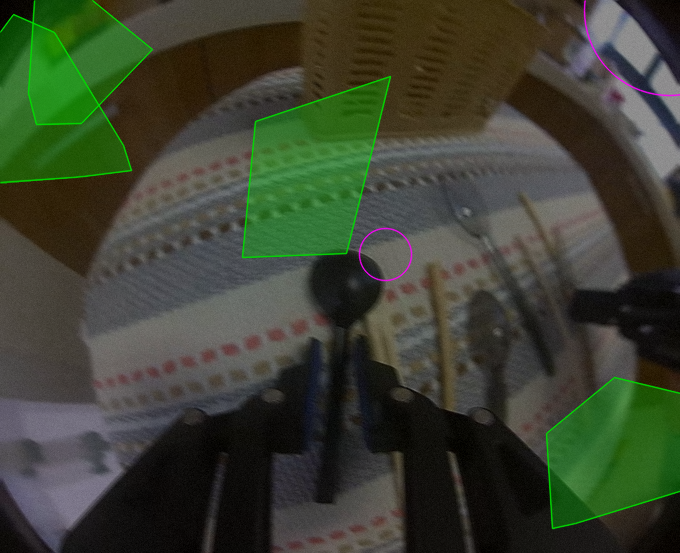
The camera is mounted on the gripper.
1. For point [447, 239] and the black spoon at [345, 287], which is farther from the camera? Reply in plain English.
Ranking point [447, 239] and the black spoon at [345, 287] by depth, the farther comes out as point [447, 239].
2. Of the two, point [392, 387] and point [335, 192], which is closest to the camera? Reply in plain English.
Between point [392, 387] and point [335, 192], the one closer to the camera is point [392, 387].
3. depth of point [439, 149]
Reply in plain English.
The distance between the lens and point [439, 149] is 188 millimetres.
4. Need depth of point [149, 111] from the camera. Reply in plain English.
Point [149, 111] has a depth from the camera of 186 millimetres.
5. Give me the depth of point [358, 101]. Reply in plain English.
The camera is separated from point [358, 101] by 147 millimetres.
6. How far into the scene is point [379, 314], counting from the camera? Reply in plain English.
The photo places point [379, 314] at a depth of 140 millimetres.
